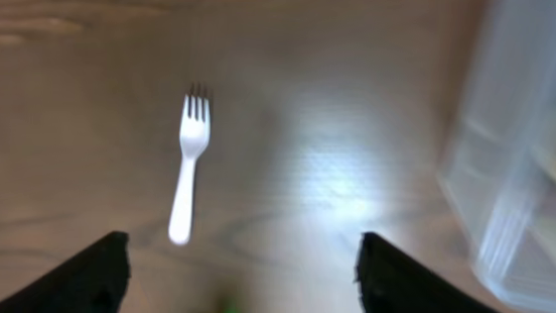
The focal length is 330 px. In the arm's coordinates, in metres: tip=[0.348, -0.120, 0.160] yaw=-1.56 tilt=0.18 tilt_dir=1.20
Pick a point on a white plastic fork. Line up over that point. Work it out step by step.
White plastic fork: pixel (196, 118)
Where the gripper would land: (275, 93)
Gap right in the picture ~ -0.063 m
Gap up in the picture ~ -0.025 m
Picture right, in the arm's axes = (cos(yaw), sin(yaw)) = (cos(-1.56), sin(-1.56)) = (0.011, -1.000)
Picture up, in the arm's axes = (-sin(yaw), cos(yaw)) = (1.000, 0.011)
Move = gap right * picture right + gap up * picture up = -0.063 * (0.011, -1.000) + (-0.025) * (1.000, 0.011) = (-0.026, 0.063) m
Goal = tip + move = (0.348, -0.120) + (-0.026, 0.063) = (0.322, -0.057) m
Distance to move = sqrt((-0.026)**2 + 0.063**2) = 0.068 m
Lined up already (within 0.02 m)? 0.068 >= 0.02, so no
